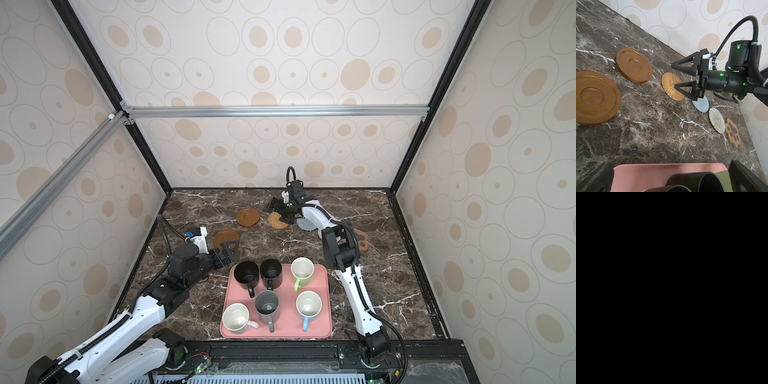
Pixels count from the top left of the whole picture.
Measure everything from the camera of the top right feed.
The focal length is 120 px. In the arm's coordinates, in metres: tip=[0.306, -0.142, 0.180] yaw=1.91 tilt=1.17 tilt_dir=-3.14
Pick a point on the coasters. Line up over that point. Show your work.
Coasters: at (588, 97)
Going straight down, the gripper lands at: (610, 179)
Gap right in the image ≈ -0.077 m
Gap up in the image ≈ 0.129 m
Image right, in the arm's axes = (cos(yaw), sin(yaw)) = (cos(1.91), sin(1.91)) = (-0.333, 0.943)
Image up, in the arm's axes = (-sin(yaw), cos(yaw)) = (-0.943, -0.333)
Move = gap right · image right + gap up · image up = -0.077 · (-0.333, 0.943) + 0.129 · (-0.943, -0.333) = (-0.096, -0.116) m
Goal = tip + move = (0.306, -0.142) + (-0.096, -0.116) = (0.210, -0.258) m
Distance to move = √((-0.096)² + (-0.116)²) = 0.151 m
Lined up to begin with (within 0.02 m)? 0.151 ≥ 0.02, so no
